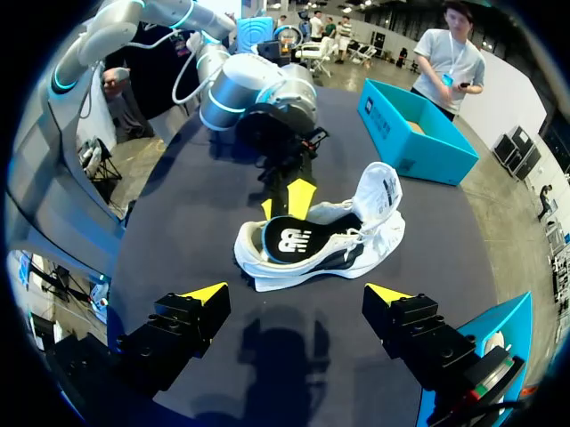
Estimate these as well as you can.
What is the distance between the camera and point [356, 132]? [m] 0.522 m
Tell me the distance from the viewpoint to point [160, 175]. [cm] 39.1 cm
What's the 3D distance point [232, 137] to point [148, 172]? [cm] 164.4 cm
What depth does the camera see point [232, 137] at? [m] 0.474 m
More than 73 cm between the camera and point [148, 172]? yes
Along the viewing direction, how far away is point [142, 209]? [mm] 336 mm
